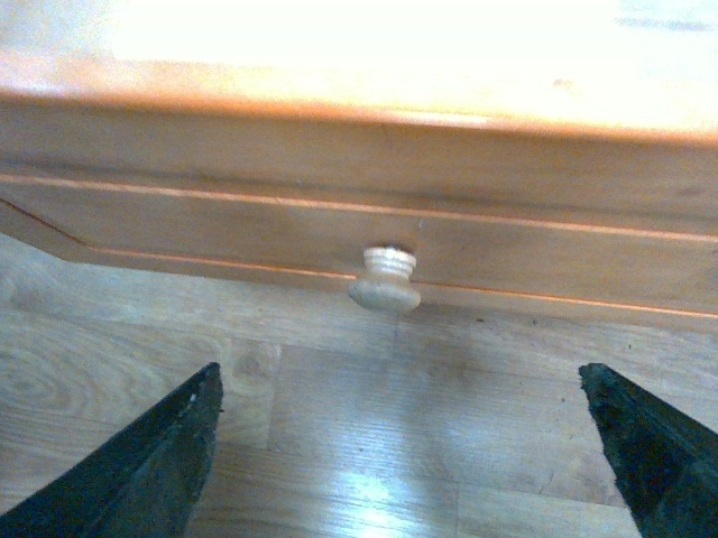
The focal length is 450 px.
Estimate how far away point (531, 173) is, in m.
0.097
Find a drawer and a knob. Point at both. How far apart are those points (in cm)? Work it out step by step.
Drawer: pixel (569, 262), depth ≈ 13.9 cm
Knob: pixel (383, 288), depth ≈ 13.8 cm
Gap across the image ≈ 5.9 cm
Depth gap = 13.9 − 13.8 = 0.1 cm
Total distance = √(gap across the image² + depth gap²) = √(5.9² + 0.1²) = 5.9 cm
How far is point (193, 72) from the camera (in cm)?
9.3
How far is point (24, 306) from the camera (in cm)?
52.1
